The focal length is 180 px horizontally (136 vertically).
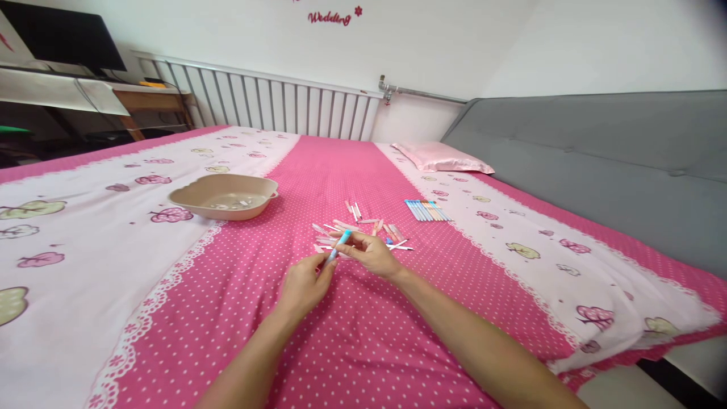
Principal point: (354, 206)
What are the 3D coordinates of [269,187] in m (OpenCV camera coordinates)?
(-0.264, -0.080, 0.555)

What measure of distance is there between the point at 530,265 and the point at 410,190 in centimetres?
50.4

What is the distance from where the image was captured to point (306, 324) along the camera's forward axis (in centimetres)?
27.1

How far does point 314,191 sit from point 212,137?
1.020 meters

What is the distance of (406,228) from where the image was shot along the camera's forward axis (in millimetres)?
537

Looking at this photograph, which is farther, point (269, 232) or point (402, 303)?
point (269, 232)

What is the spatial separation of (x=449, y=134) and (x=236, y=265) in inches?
82.08

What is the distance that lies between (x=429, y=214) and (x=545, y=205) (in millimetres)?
675

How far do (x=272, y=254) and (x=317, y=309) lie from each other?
0.166 m

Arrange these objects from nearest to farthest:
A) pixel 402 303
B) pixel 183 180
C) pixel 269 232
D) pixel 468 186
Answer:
pixel 402 303 < pixel 269 232 < pixel 183 180 < pixel 468 186

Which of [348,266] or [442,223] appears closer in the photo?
[348,266]

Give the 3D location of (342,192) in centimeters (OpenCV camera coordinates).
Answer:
(-4.7, -7.6, 69.5)

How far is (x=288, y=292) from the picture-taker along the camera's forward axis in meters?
0.237

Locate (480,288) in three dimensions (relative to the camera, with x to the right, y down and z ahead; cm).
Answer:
(26.2, 22.2, 37.0)

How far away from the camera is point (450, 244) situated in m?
0.501

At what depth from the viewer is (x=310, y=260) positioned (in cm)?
27.1

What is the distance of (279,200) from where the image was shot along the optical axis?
575 millimetres

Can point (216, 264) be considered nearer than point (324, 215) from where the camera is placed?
Yes

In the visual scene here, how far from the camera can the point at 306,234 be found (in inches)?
17.94

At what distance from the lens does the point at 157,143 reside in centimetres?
89.4

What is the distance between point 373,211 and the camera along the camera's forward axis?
0.596 m

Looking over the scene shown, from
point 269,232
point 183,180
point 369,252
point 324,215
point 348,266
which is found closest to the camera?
point 369,252

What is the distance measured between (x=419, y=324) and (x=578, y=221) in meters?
0.936
